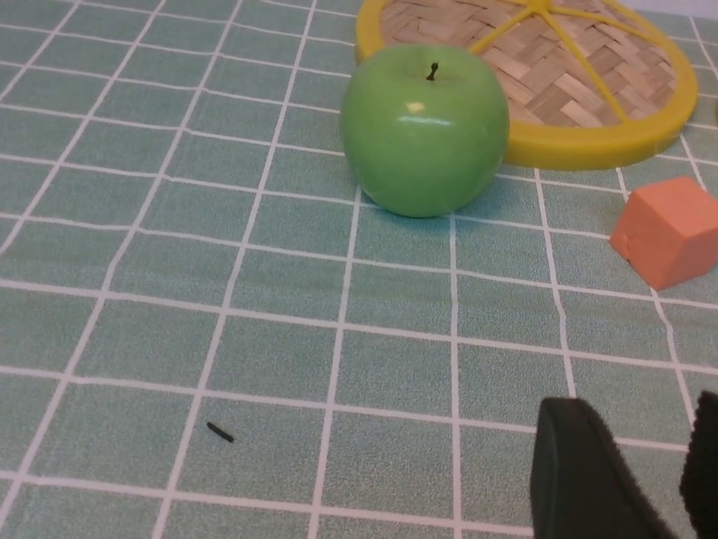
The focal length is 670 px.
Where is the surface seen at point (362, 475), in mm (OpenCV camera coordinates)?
(1, 72, 234)

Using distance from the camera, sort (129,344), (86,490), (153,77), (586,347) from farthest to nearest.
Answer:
(153,77) → (586,347) → (129,344) → (86,490)

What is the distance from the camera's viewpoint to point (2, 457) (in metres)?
0.227

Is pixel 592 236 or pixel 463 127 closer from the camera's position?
pixel 463 127

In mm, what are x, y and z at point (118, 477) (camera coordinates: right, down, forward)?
(-79, 69, 226)

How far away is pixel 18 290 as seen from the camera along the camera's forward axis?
0.905 ft

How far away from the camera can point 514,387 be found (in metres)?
0.267

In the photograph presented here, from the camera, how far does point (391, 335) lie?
27.9 cm

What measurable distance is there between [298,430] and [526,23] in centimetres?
29.0

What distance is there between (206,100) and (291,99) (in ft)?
0.154

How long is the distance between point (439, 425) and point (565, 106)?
8.30 inches

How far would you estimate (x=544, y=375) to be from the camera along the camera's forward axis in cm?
27.2

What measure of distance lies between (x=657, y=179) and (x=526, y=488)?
0.216 meters

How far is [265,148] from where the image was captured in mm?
357

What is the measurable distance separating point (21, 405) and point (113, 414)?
1.24 inches

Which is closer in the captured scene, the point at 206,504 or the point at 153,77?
the point at 206,504

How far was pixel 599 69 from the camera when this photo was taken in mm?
395

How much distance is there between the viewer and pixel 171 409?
0.805 feet

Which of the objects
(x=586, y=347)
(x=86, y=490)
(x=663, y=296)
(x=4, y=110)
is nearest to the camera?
(x=86, y=490)

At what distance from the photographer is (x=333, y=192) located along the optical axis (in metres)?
0.338

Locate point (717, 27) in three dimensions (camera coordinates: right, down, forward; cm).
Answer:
(27.5, -18.6, 51.4)

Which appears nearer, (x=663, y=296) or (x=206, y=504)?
(x=206, y=504)

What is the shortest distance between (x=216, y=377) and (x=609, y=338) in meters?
0.165
